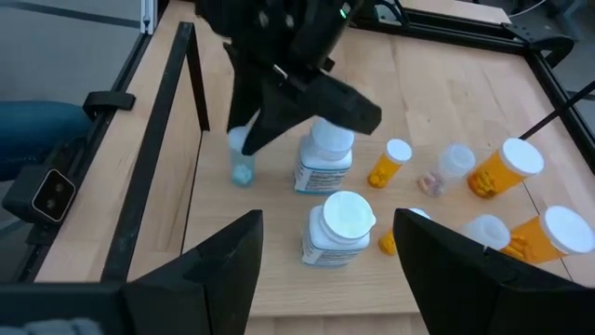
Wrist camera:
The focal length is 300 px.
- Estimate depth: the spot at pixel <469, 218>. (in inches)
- Roughly 13.4 in from the viewpoint.
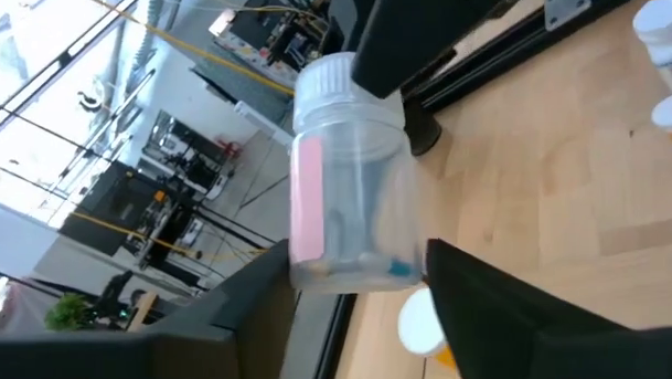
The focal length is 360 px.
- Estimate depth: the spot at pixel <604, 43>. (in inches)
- Roughly 15.3 in from the viewpoint.
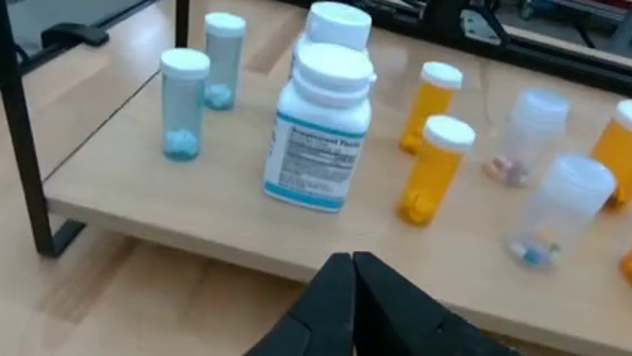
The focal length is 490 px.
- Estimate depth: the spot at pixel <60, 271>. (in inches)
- Roughly 10.4 in from the viewpoint.
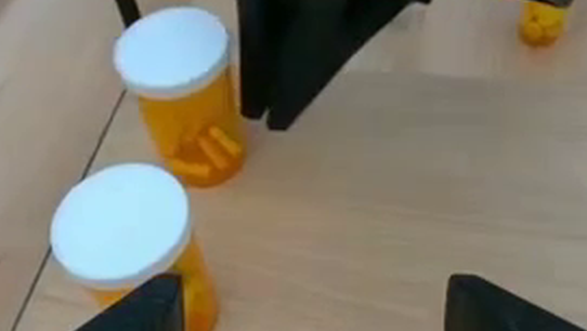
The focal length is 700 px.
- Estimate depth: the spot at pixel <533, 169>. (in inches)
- Roughly 11.6 in from the viewpoint.
